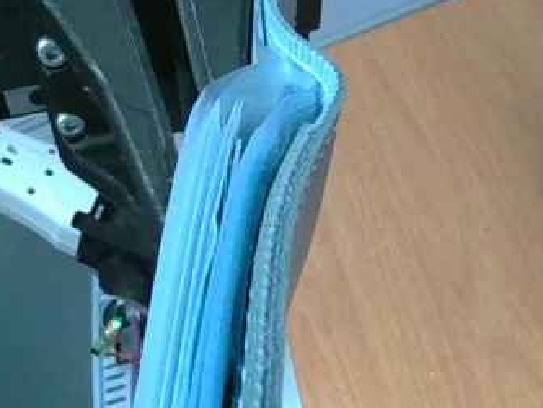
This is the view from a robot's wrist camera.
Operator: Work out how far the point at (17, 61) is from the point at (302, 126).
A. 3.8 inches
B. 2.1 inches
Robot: A. 3.8 inches
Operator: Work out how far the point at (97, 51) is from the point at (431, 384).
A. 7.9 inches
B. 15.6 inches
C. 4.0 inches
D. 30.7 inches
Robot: B. 15.6 inches
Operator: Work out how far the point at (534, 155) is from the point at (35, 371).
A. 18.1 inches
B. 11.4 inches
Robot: A. 18.1 inches
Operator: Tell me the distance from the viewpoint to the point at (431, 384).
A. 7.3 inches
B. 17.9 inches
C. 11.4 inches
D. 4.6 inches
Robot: B. 17.9 inches
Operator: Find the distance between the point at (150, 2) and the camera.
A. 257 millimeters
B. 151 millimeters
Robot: B. 151 millimeters
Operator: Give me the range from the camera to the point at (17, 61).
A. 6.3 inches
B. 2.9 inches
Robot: A. 6.3 inches
